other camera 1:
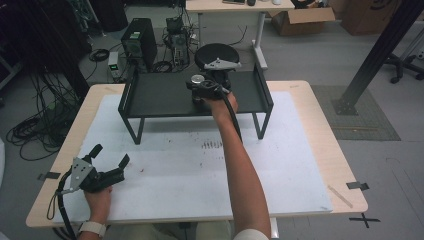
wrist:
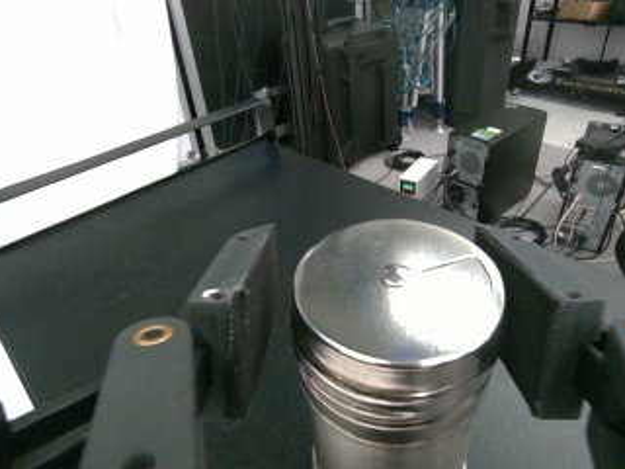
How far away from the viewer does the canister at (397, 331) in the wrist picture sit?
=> It's about 0.2 feet away.
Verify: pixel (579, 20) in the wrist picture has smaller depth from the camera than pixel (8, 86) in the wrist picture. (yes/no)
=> No
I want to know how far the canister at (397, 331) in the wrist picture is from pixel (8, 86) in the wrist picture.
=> Looks like 5.6 feet.
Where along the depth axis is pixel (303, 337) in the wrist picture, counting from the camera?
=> It's 0.2 feet away.
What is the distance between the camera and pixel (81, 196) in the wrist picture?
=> That's 5.1 feet.
